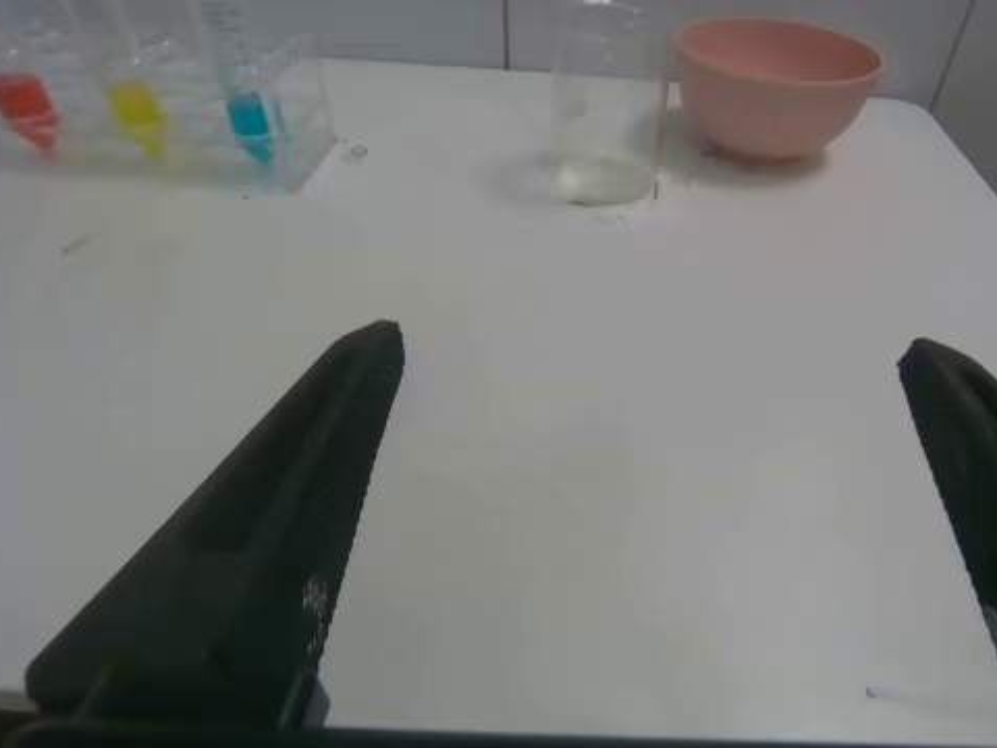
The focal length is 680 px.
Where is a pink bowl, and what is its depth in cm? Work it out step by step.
Pixel: (763, 94)
Edges: (682, 88), (871, 88)
Size in the image = 871 - 682 = 189 px
Actual size ~ 12.5 cm
Distance = focal length * actual size / size in the image = 680 * 12.5 / 189 = 45.0 cm
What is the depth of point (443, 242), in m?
0.402
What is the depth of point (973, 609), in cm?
24.1
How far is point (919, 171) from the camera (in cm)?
51.2
